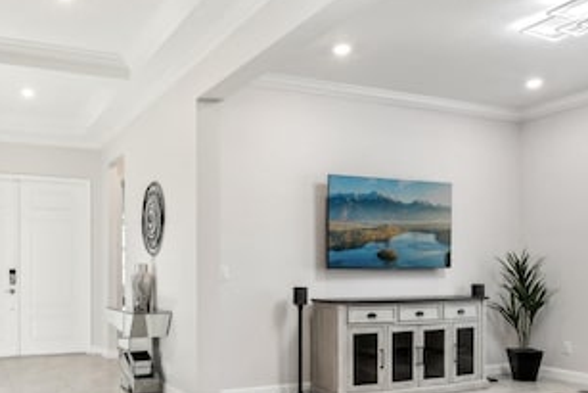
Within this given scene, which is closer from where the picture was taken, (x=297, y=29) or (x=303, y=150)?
(x=297, y=29)

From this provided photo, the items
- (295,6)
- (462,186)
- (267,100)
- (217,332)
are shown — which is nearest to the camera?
(295,6)

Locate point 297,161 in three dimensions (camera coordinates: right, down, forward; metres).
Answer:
(0.01, -0.29, 5.51)

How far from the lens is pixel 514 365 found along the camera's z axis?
6176 millimetres

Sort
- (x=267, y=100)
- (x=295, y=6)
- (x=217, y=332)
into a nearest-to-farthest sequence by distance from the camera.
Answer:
(x=295, y=6), (x=217, y=332), (x=267, y=100)

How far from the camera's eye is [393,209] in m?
5.87

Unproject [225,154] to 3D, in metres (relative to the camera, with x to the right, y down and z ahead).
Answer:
(-0.59, -0.34, 5.15)

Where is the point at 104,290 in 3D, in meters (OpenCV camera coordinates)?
(-2.37, 1.17, 7.37)

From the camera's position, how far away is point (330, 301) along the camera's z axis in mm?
5136

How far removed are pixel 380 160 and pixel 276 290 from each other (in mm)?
1642

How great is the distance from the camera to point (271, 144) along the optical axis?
538 centimetres

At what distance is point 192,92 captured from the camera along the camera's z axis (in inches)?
186

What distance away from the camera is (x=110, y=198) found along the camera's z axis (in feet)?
24.7

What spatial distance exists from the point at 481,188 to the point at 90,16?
166 inches

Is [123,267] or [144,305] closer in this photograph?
[144,305]

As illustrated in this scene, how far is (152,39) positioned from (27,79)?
1474mm

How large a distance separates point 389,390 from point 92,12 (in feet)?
12.3

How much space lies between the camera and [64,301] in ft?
23.8

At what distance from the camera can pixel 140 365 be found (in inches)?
200

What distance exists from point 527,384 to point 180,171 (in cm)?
384

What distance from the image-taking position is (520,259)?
21.9 feet

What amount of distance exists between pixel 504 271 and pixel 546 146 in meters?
1.33

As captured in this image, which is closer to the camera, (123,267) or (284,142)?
(284,142)
